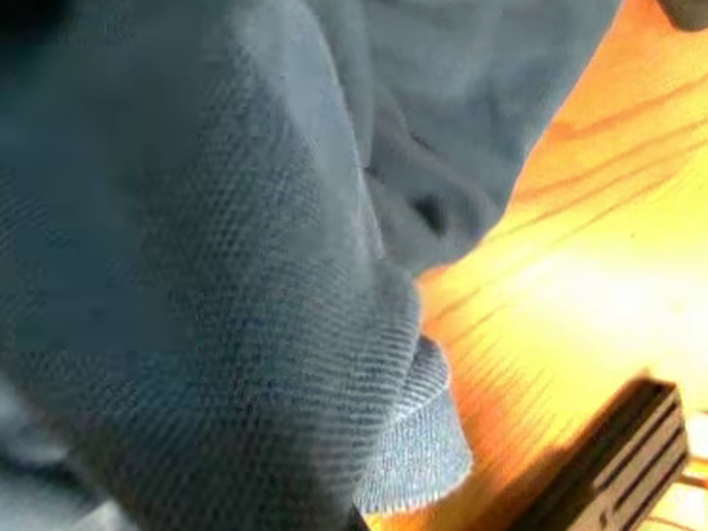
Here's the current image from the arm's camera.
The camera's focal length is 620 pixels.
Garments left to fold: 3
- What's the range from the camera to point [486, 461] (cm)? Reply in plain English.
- Depth: 34 cm.
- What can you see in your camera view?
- A crumpled blue-grey piece of fabric lies on a brightly lit orange wooden surface, with a dark ridged object in the lower right corner.
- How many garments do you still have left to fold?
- I have 3 garments left to fold.
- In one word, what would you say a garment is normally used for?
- Wearing
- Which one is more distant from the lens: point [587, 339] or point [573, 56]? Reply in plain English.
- Point [587, 339] lies farther out.
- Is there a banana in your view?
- No, there isn't.
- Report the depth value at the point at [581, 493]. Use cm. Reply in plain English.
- I'd say 36 cm.
